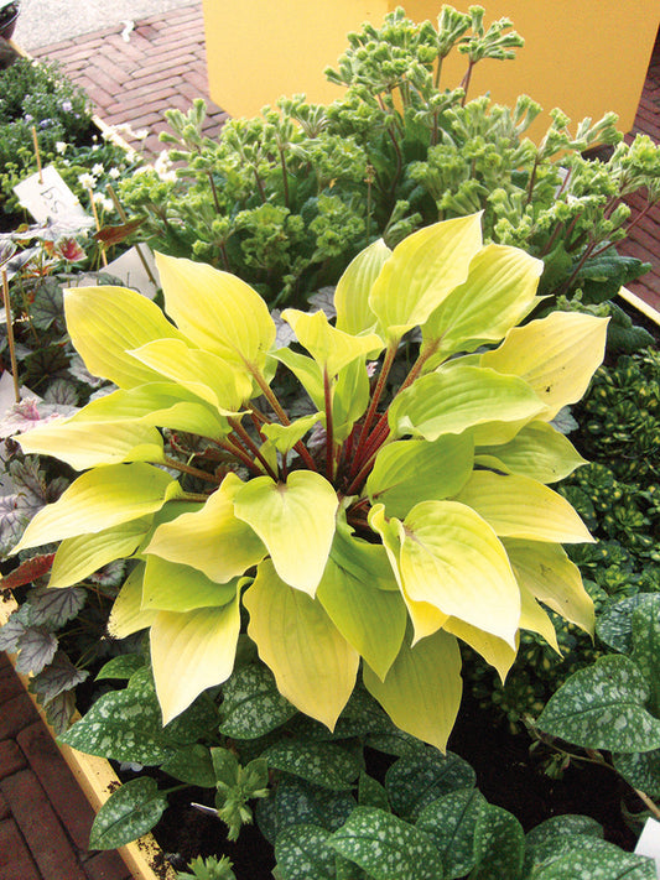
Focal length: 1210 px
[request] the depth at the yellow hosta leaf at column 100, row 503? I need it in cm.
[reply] 101.2
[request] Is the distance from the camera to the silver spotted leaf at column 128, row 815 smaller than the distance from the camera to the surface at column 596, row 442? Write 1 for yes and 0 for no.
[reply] 1
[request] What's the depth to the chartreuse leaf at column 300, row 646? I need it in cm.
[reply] 97.9
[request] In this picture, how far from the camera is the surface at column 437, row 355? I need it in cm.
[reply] 108.8
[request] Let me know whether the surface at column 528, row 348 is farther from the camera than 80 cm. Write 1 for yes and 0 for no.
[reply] 1
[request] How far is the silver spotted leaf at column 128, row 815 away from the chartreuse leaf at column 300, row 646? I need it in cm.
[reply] 22.1
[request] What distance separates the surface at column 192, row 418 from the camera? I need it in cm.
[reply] 102.6
